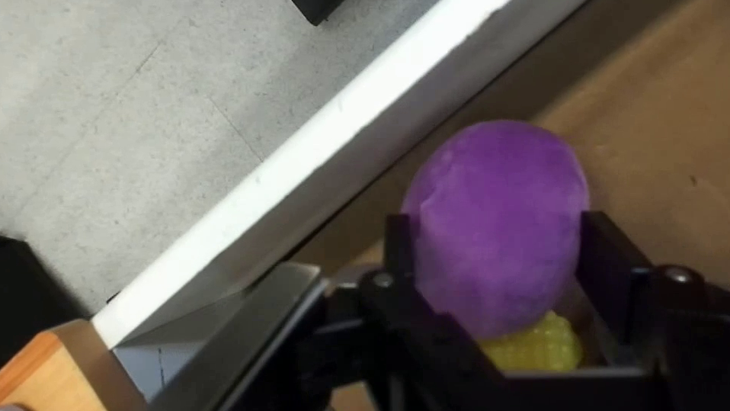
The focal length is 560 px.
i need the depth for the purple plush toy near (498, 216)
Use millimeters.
Roughly 152 millimetres from the viewpoint.
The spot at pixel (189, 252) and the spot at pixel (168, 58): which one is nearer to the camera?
The spot at pixel (189, 252), by the look of it.
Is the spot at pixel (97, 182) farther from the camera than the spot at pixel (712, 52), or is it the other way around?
The spot at pixel (97, 182) is further.
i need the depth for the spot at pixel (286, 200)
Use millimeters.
It's about 159 millimetres away.
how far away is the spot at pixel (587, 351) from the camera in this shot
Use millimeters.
About 190 millimetres from the camera.
